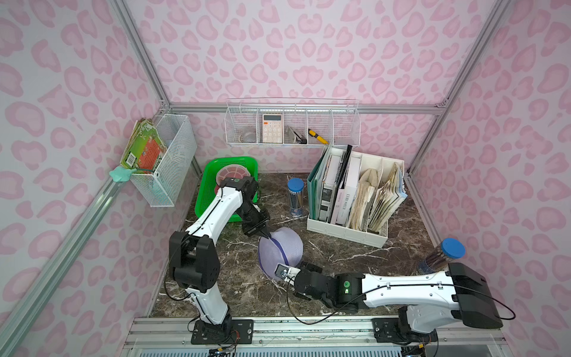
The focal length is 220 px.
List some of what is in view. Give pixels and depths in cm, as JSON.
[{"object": "beige paper stack", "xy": [358, 220], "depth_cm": 89.4}, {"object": "blue lid pencil jar", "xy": [296, 185], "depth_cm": 90.4}, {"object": "white file organizer", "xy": [357, 194], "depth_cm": 87.1}, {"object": "green folder", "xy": [314, 178], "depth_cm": 76.6}, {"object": "clear tape roll", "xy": [249, 137], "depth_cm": 95.3}, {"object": "pink white book", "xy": [346, 196], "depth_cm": 85.6}]
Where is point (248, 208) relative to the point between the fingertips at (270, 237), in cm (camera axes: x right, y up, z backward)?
-5.8, 11.4, 10.4
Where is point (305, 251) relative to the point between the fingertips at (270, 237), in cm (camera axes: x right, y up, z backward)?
13.6, -8.5, -12.0
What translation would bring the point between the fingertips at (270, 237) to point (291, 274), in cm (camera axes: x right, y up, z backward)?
7.9, -6.2, 19.7
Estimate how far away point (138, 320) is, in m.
0.79
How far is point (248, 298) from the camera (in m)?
0.82
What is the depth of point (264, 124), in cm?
96.1
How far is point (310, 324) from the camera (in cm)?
51.1
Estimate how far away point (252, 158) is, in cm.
119.0
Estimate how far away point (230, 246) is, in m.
0.96
